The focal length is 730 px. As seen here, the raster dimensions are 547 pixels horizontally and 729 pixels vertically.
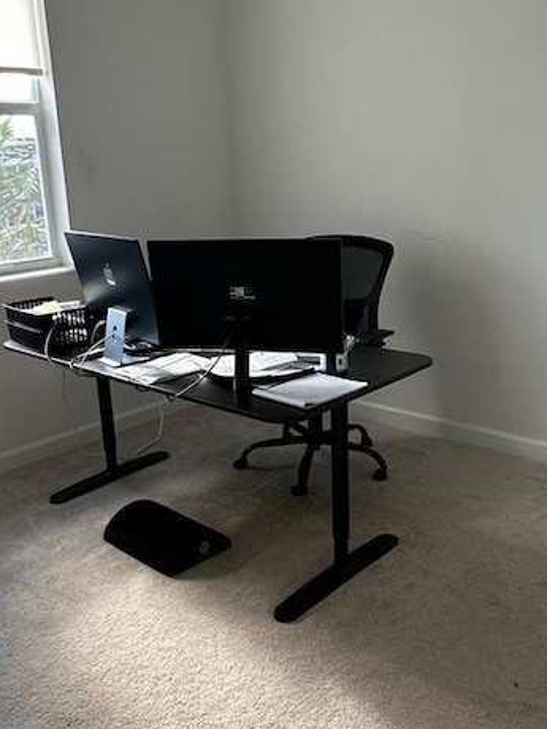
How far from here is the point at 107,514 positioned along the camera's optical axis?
3004 mm

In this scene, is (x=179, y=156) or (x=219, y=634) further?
(x=179, y=156)

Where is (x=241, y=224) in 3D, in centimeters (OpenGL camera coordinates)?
(-19, 82, -431)

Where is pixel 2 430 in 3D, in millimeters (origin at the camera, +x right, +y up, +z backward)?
(-1270, -310, -3439)

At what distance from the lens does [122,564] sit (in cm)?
262

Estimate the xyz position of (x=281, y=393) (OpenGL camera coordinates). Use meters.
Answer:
(0.02, -0.09, -2.18)

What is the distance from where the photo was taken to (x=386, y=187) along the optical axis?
3619 millimetres

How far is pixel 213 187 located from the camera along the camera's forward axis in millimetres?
4183

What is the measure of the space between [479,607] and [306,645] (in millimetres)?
569

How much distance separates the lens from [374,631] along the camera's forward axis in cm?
218

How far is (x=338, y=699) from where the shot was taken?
192 centimetres

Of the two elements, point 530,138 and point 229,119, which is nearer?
point 530,138

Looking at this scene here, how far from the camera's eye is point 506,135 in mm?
3151

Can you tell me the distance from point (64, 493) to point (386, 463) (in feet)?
4.71

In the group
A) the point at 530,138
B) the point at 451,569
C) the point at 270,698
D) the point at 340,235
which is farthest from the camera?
the point at 340,235

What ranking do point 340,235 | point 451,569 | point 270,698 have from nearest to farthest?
point 270,698, point 451,569, point 340,235

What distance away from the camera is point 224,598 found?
7.85 feet

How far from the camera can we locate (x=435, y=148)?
134 inches

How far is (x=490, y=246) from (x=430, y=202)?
37 cm

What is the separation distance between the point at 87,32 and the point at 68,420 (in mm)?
1863

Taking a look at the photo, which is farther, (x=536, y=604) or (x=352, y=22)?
(x=352, y=22)

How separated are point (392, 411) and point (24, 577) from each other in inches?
80.4

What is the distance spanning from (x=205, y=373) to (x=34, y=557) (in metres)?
1.01
